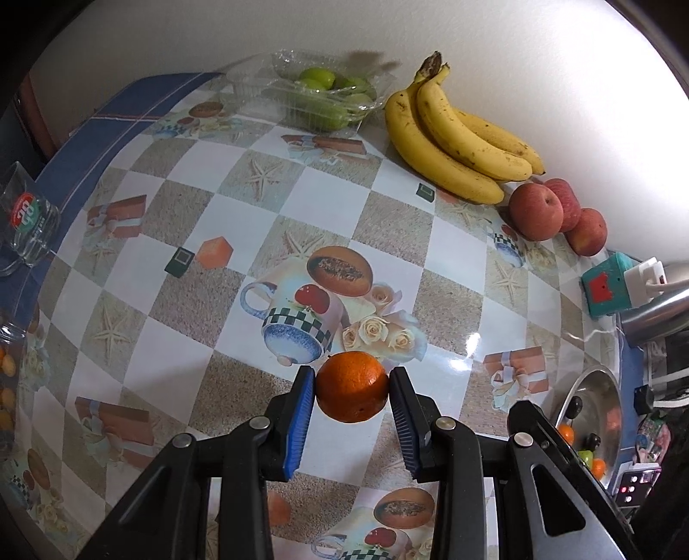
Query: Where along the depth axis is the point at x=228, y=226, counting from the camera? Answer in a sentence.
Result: It's about 19.7 centimetres away.
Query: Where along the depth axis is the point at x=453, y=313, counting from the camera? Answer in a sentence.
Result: It's about 21.2 centimetres away.
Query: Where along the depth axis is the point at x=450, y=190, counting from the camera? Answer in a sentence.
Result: It's about 25.1 centimetres away.
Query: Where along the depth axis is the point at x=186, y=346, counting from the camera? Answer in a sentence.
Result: It's about 16.4 centimetres away.
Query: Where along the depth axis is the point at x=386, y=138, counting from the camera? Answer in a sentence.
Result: It's about 27.1 centimetres away.
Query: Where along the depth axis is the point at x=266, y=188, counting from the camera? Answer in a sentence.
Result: It's about 21.2 centimetres away.
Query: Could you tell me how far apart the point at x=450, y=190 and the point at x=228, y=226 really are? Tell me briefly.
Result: About 22.3 centimetres.
